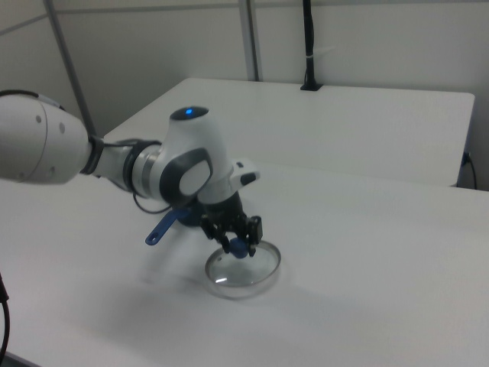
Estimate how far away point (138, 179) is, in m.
0.788
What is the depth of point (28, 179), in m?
0.587
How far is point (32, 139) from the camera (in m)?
0.558
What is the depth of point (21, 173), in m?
0.571
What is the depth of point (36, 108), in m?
0.574
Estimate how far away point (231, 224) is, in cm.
94.0
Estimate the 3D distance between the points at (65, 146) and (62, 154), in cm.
1.1
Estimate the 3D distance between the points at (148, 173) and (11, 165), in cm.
24.7
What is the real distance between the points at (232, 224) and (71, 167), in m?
0.402
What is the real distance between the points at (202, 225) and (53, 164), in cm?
44.3
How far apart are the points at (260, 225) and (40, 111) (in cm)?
49.9
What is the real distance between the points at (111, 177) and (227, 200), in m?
0.221
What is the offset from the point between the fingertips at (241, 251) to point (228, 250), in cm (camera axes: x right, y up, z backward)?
-2.7, 0.2, -0.9
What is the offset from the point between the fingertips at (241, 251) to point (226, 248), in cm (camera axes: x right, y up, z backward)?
-3.2, 0.8, 0.1
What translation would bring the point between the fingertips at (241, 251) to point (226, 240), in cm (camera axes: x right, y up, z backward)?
-3.2, 2.5, 0.2
